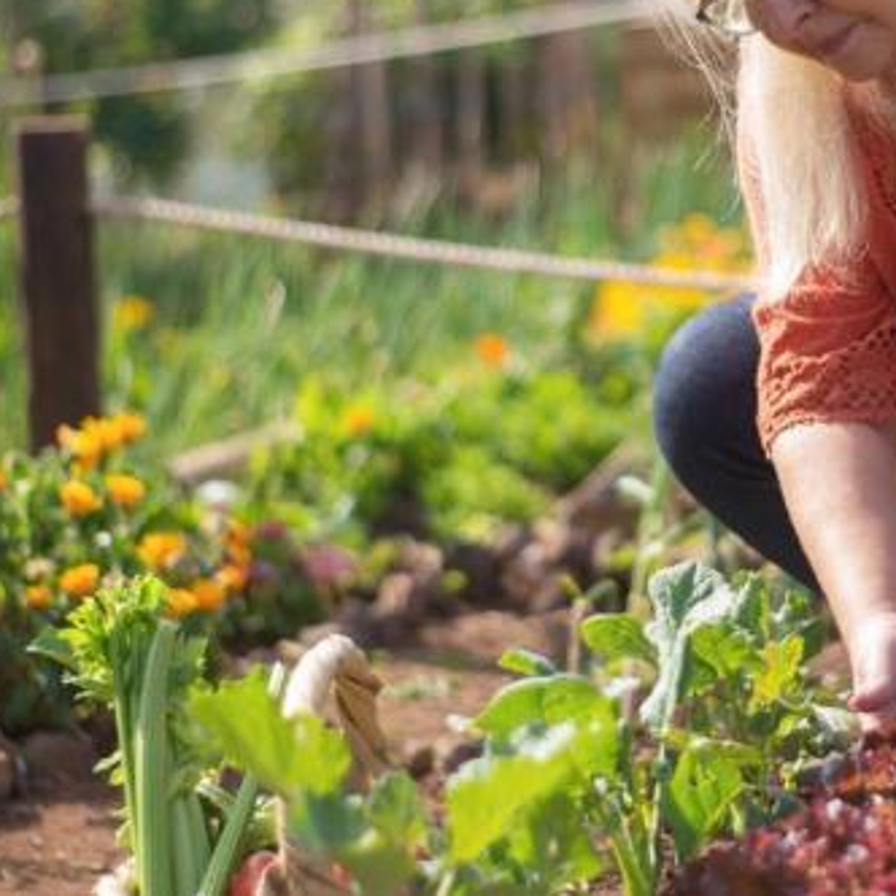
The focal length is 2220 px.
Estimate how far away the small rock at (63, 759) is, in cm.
276.0
